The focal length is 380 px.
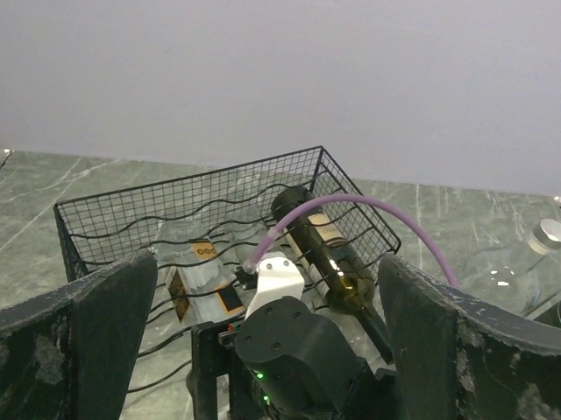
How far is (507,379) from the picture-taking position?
6.5 centimetres

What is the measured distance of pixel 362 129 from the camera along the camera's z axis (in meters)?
0.691

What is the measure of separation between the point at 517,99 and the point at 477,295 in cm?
39.7

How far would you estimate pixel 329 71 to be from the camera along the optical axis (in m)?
0.609

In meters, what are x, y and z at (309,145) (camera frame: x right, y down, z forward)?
(0.055, -0.121, 0.714)

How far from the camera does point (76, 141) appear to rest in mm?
682

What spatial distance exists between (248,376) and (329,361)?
0.412 feet

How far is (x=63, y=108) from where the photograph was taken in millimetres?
634

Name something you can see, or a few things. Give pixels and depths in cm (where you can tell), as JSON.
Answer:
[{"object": "dark green bottle", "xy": [333, 254], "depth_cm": 53.2}, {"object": "clear wine bottle", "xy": [195, 272]}]

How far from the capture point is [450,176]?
784 mm

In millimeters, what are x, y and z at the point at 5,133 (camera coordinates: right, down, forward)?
(-485, -135, 664)

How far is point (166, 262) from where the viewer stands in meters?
0.565

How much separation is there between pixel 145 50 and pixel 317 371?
21.06 inches

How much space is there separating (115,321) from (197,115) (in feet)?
1.935

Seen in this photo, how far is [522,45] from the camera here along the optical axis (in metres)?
0.589

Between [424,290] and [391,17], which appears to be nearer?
[424,290]

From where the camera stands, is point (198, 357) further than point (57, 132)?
No
